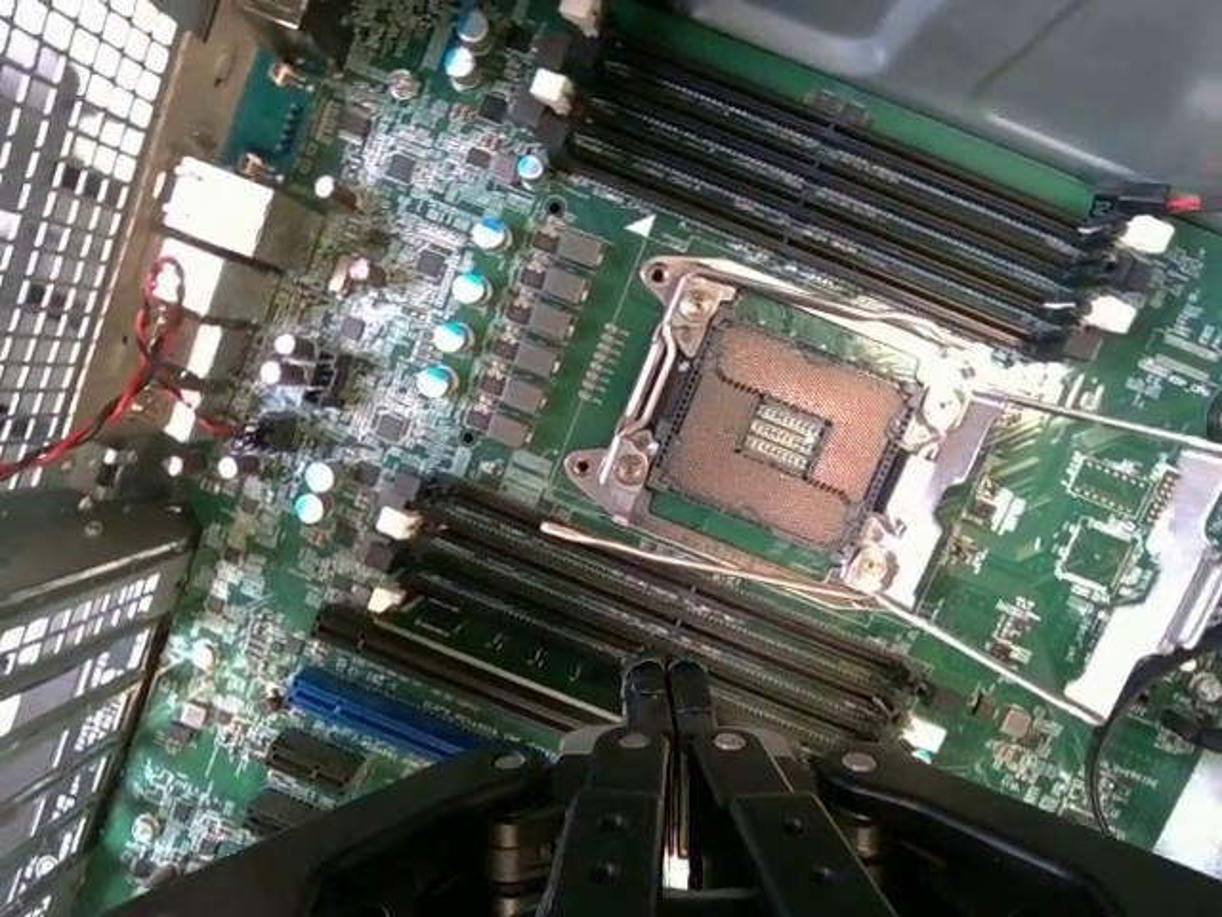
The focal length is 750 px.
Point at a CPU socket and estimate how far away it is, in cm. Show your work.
Position in the image: (774, 430)
Edge pixels: (641, 374), (946, 486)
Span in pixels = sqrt((946 - 641)^2 + (486 - 374)^2) = 325 px
Actual span: about 8.4 cm
Distance from the camera = focal length * actual span / span in pixels = 750 * 8.4 / 325 = 19.4 cm
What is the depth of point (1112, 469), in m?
0.20
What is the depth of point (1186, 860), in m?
0.21
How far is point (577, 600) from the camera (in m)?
0.21
